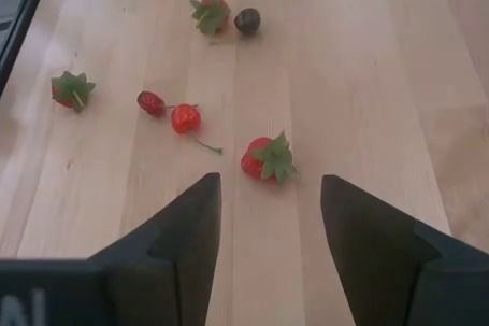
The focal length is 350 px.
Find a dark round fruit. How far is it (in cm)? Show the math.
Pixel: (246, 22)
Opposite edges: (239, 30), (257, 12)
Span in the image = sqrt((257 - 239)**2 + (30 - 12)**2) = 25 px
Real span ~ 2.3 cm
Depth = focal length * real span / span in the image = 350 * 2.3 / 25 = 32.2 cm
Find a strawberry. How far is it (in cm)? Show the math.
Pixel: (268, 157)
Opposite edges: (243, 168), (291, 154)
Span in the image = sqrt((291 - 243)**2 + (168 - 154)**2) = 50 px
Real span ~ 3.7 cm
Depth = focal length * real span / span in the image = 350 * 3.7 / 50 = 25.9 cm
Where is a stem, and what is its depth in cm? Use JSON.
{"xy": [217, 151], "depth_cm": 28.4}
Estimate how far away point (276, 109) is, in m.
0.288
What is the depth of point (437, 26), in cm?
28.4
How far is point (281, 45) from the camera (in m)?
0.319
